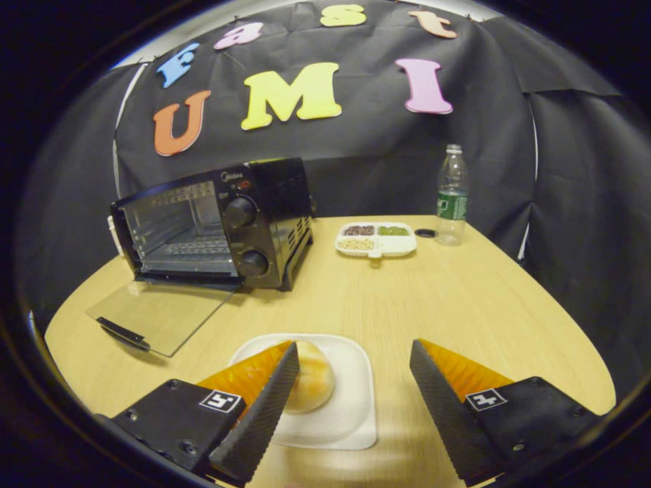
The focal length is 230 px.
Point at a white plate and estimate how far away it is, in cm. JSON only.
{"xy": [392, 245], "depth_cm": 41.5}
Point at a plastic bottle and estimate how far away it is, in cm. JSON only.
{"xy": [454, 173], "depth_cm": 35.3}
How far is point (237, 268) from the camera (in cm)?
28.9
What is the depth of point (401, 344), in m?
0.22
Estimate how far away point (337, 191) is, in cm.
71.5
